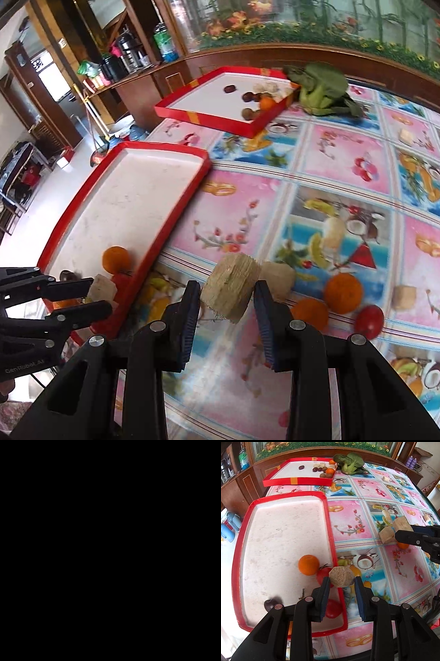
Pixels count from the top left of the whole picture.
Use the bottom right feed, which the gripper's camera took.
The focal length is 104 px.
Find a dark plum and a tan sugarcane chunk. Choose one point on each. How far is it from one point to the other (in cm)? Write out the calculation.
Dark plum: at (270, 604), depth: about 11.5 cm
Tan sugarcane chunk: at (341, 576), depth: about 11.4 cm
Offset in the image plane: about 12.0 cm
Depth offset = 11.5 - 11.4 = 0.1 cm
Distance = sqrt(offset in the image plane^2 + depth offset^2) = sqrt(12.0^2 + 0.1^2) = 12.0 cm
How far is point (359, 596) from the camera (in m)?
0.084
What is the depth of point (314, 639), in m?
0.129
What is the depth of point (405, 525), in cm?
13.3
